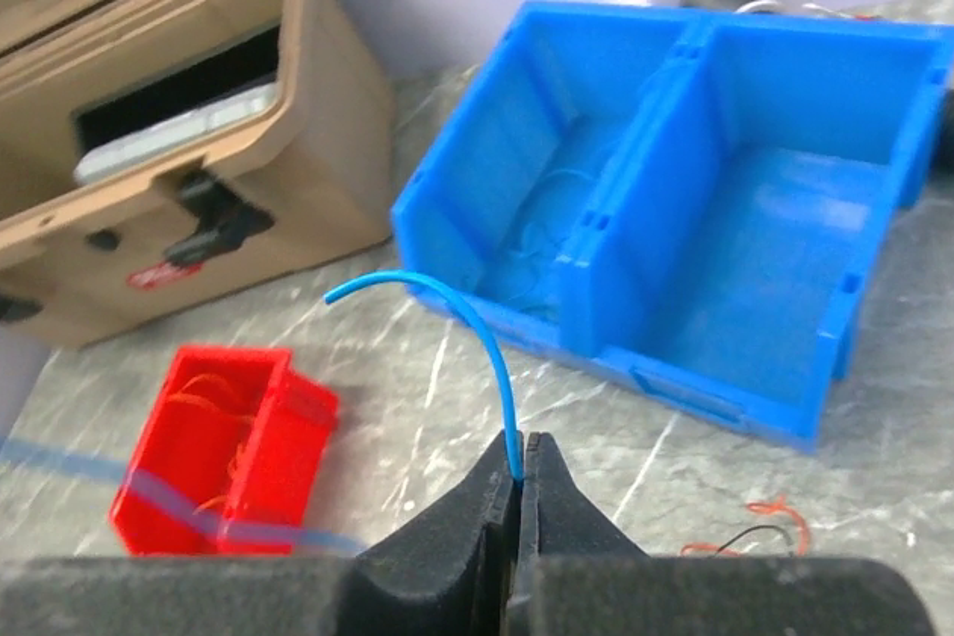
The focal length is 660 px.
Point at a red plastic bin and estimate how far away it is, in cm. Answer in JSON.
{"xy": [250, 476], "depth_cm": 45.3}
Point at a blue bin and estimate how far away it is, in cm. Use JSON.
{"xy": [664, 180], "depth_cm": 42.8}
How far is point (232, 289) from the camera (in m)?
0.64
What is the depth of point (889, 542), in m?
0.37
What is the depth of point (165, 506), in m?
0.51
